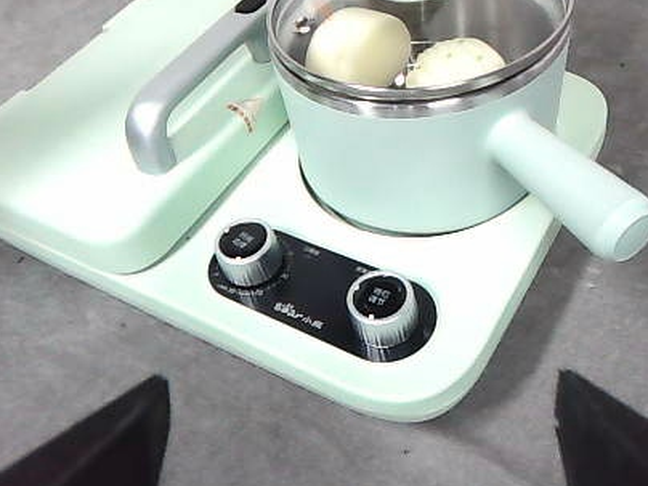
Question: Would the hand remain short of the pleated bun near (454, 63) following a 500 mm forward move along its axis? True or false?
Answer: false

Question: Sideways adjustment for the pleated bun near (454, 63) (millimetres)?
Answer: The lateral shift required before the jaws line up with the pleated bun near (454, 63) is 51 mm right.

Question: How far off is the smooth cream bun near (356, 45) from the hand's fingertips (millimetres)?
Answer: The gap between the jaw tips and the smooth cream bun near (356, 45) is about 309 mm.

